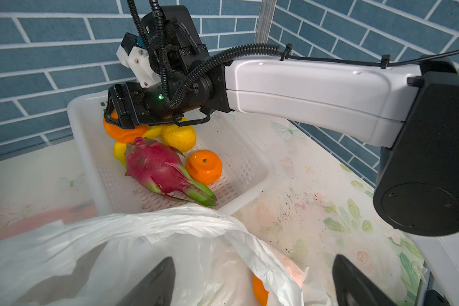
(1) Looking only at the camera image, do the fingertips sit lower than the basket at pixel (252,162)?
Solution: yes
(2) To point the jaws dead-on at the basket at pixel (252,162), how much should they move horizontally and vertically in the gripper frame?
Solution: 0.5cm to the right, 8.5cm down
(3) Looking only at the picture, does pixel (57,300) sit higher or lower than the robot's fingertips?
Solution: lower
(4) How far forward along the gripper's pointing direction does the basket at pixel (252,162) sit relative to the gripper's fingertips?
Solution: 27.0cm
